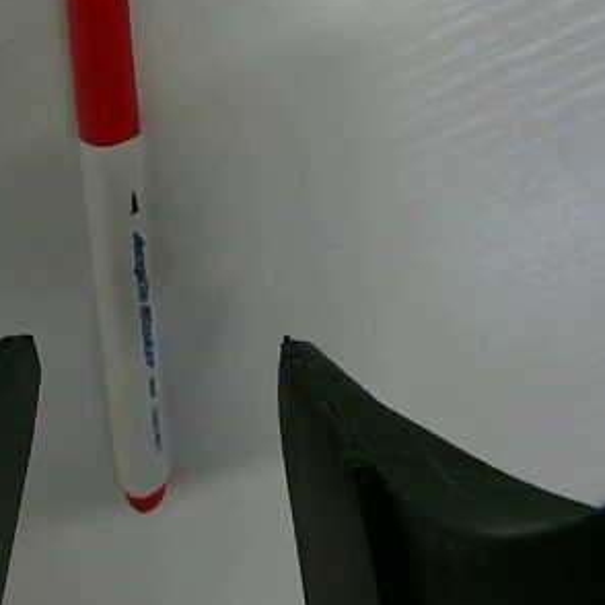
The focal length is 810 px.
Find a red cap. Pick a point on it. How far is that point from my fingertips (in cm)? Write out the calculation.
Where the fingertips would meet: at (150, 354), depth ≈ 14.9 cm
Red cap: at (99, 5), depth ≈ 15.0 cm
Ahead = object depth − fingertip depth = 15.0 − 14.9 = 0.1 cm
Right of the fingertips ≈ -1.0 cm
Down from the fingertips ≈ -6.5 cm
Total distance = √(ahead² + right² + down²) = √(0.1² + (-1.0)² + (-6.5)²) = 6.6 cm
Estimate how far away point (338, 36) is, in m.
0.156
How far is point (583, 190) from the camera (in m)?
0.165
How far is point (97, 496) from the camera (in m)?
0.205
